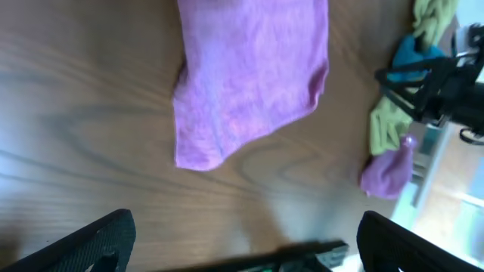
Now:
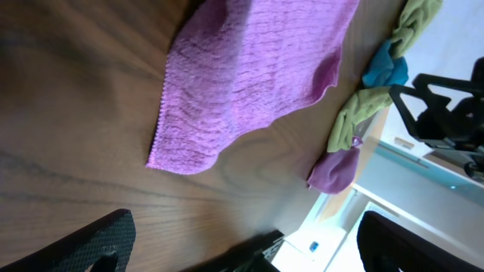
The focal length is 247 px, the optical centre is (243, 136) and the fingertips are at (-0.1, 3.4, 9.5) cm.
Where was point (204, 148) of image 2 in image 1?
[206, 150]
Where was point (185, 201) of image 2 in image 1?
[214, 195]
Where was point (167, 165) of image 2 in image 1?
[187, 164]
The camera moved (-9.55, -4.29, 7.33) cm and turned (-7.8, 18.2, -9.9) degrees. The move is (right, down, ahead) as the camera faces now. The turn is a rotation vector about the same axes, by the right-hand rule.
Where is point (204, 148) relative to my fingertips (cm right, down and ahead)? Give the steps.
Same point in image 1: (206, 150)
Lens distortion: small
Without the rotation = (206, 150) rotated by (7.8, -18.2, 9.9) degrees = (120, 101)
Shift in x = 120 − 204 = -84 px
Pixels from centre = 120 − 243 = -123 px
Depth = (focal length × move right − pixels from centre × move ahead) / shift = (247 × (-9.55) − (-123) × 7.33) / (-84) = (-2358.85 − (-901.59)) / (-84) = -1457.26 / (-84) = 17.3 cm
Right of the camera = (x − centre x) × depth / focal length = (204 − 243) × 17.3 / 247 = -2.7 cm
Down from the camera = (y − centre y) × depth / focal length = (148 − 136) × 17.3 / 247 = 0.8 cm
From the fingertips = (right, down, depth) − fingertips = (-2.7, 0.8, 17.3) − (-0.1, 3.4, 9.5) = (-2.6, -2.6, 7.8) cm
Would closing now pinch that exact spot? no
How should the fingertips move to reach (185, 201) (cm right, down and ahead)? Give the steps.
Same point in image 1: (214, 195)
Lens distortion: small
Without the rotation = (214, 195) rotated by (7.8, -18.2, 9.9) degrees = (122, 151)
Shift in x = 122 − 185 = -63 px
Pixels from centre = 122 − 243 = -121 px
Depth = (focal length × move right − pixels from centre × move ahead) / shift = (247 × (-9.55) − (-121) × 7.33) / (-63) = (-2358.85 − (-886.93)) / (-63) = -1471.92 / (-63) = 23.4 cm
Right of the camera = (x − centre x) × depth / focal length = (185 − 243) × 23.4 / 247 = -5.5 cm
Down from the camera = (y − centre y) × depth / focal length = (201 − 136) × 23.4 / 247 = 6.2 cm
From the fingertips = (right, down, depth) − fingertips = (-5.5, 6.2, 23.4) − (-0.1, 3.4, 9.5) = (-5.4, 2.8, 13.9) cm
Would closing now pinch that exact spot? no
